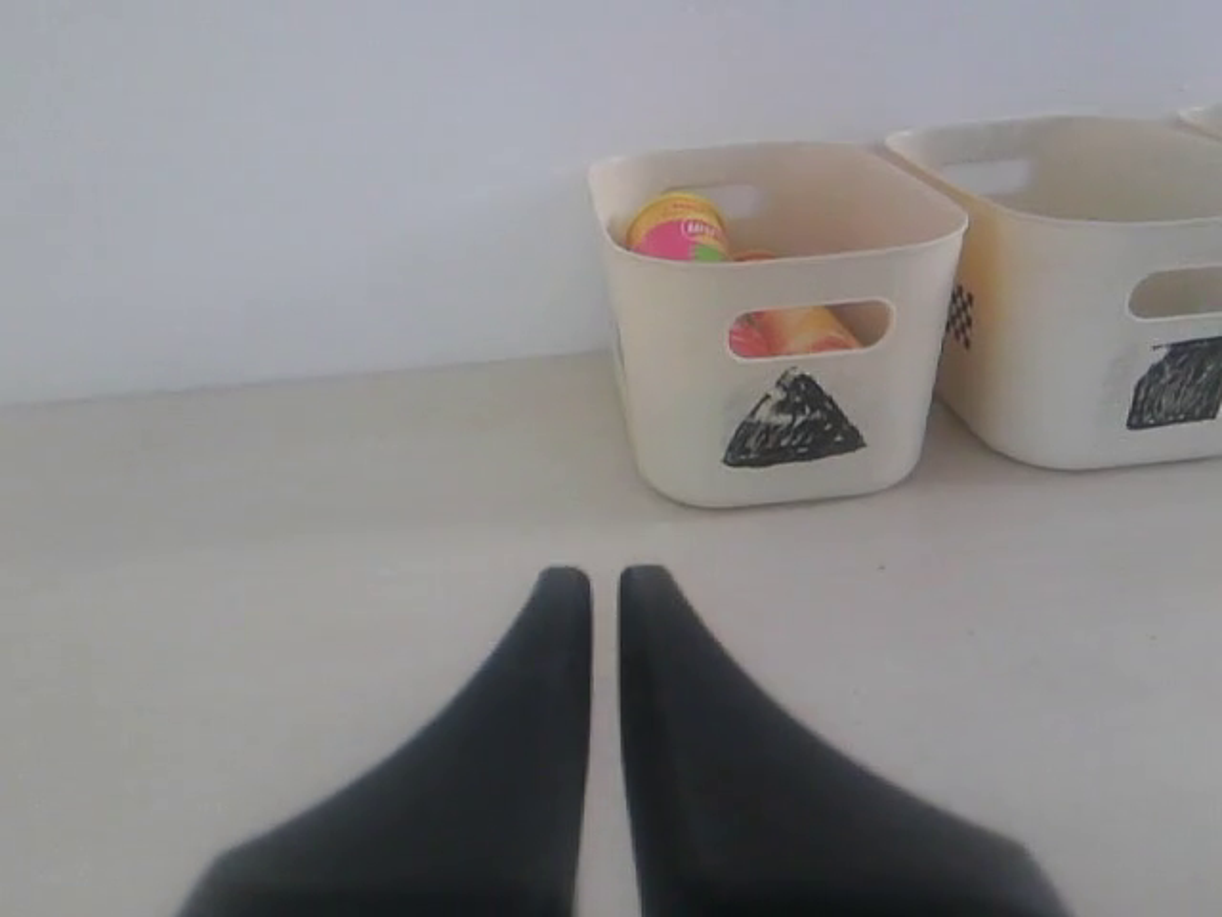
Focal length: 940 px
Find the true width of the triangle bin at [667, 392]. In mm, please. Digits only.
161
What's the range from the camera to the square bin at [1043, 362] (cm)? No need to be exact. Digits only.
48
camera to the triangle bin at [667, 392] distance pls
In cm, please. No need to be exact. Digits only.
47
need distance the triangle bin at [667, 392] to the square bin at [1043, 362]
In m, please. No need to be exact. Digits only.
0.19
